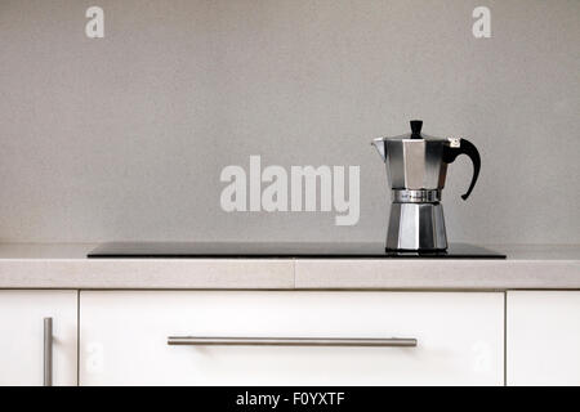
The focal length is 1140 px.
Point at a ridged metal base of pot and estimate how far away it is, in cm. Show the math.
Location: (416, 227)
Edges: (389, 227), (444, 228)
Size in pixels = √((444 − 389)² + (228 − 227)²) = 55 px
Real size ≈ 8.3 cm
Depth = focal length × real size / size in pixels = 1140 × 8.3 / 55 = 172.0 cm
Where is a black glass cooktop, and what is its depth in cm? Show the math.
Location: (281, 250)
Edges: (96, 250), (502, 254)
Size in pixels = √((502 − 96)² + (254 − 250)²) = 406 px
Real size ≈ 62.2 cm
Depth = focal length × real size / size in pixels = 1140 × 62.2 / 406 = 174.7 cm
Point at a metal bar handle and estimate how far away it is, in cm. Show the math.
Location: (291, 341)
Edges: (168, 341), (415, 341)
Size in pixels = 415 − 168 = 247 px
Real size ≈ 34.8 cm
Depth = focal length × real size / size in pixels = 1140 × 34.8 / 247 = 160.6 cm
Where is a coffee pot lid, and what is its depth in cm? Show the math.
Location: (415, 133)
Edges: (383, 138), (447, 139)
Size in pixels = √((447 − 383)² + (139 − 138)²) = 64 px
Real size ≈ 9.9 cm
Depth = focal length × real size / size in pixels = 1140 × 9.9 / 64 = 176.3 cm
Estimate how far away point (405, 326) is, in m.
1.626
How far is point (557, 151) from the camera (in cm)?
199.4
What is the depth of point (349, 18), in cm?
198.3
